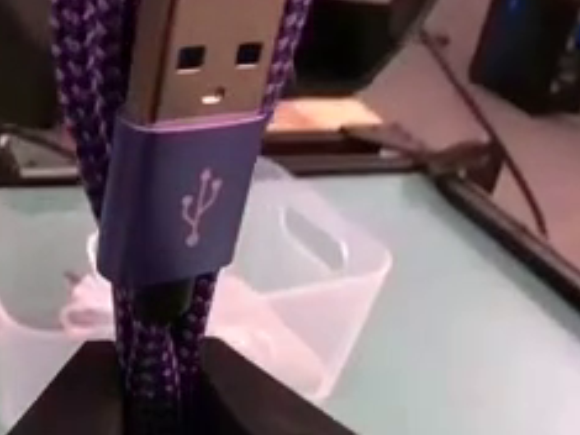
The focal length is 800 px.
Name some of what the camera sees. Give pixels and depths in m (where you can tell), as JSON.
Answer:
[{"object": "USB plug", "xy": [193, 102], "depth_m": 0.077}, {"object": "clear plastic container", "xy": [302, 282]}]

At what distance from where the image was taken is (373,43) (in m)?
0.198

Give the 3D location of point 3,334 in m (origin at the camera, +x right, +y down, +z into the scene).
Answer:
(-0.114, 0.047, 0.308)

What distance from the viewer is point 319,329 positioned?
0.396 m

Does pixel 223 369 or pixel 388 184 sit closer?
pixel 223 369

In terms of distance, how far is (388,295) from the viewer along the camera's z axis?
0.527 metres

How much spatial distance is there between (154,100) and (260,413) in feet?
0.111

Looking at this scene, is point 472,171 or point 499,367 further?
point 472,171

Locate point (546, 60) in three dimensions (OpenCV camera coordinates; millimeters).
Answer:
(927, -585, 3371)

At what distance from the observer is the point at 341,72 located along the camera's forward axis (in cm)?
19.7

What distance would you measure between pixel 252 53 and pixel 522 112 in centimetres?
348.9

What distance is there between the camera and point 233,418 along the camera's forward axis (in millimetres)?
83

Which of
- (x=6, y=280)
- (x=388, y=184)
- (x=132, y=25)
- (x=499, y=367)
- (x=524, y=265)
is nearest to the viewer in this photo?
(x=132, y=25)

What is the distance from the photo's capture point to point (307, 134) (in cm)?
70.0

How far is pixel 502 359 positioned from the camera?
0.490 m

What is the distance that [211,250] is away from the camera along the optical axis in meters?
0.086

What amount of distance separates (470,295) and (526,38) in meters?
3.071

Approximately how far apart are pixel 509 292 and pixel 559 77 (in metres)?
2.988
